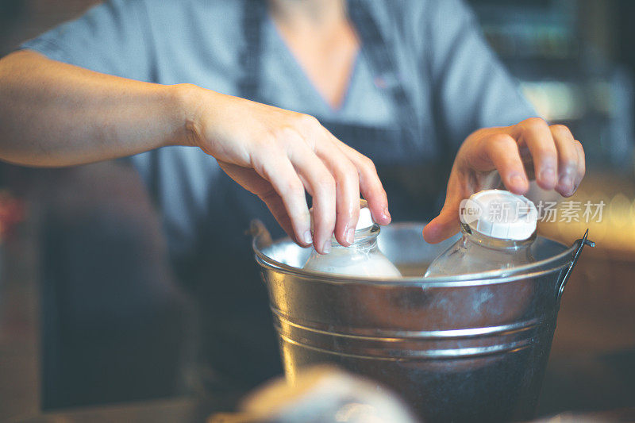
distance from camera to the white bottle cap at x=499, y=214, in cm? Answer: 53.8cm
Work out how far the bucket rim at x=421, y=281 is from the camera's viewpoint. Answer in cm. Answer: 49.0cm
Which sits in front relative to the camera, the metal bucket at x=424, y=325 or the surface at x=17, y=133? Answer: the metal bucket at x=424, y=325
